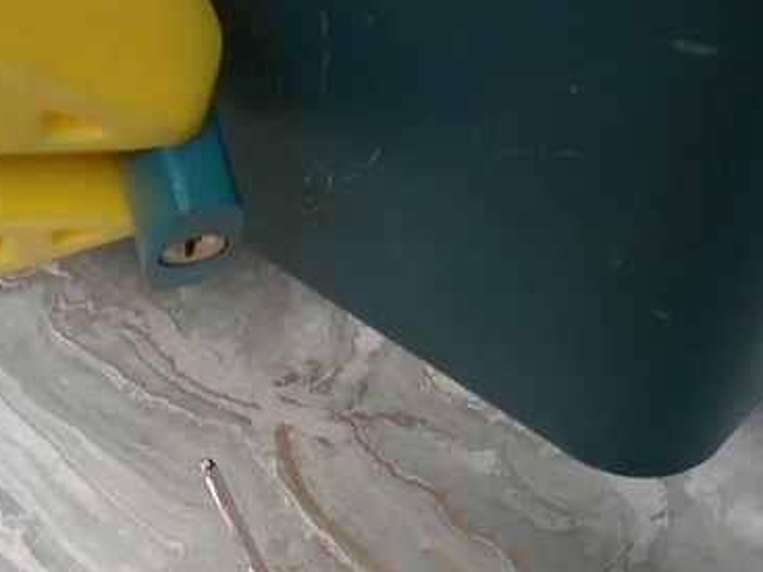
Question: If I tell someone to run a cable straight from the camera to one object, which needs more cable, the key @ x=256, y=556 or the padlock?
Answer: the key

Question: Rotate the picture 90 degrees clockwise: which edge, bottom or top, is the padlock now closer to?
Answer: top

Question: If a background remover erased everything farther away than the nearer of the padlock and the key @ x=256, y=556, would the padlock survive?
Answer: yes

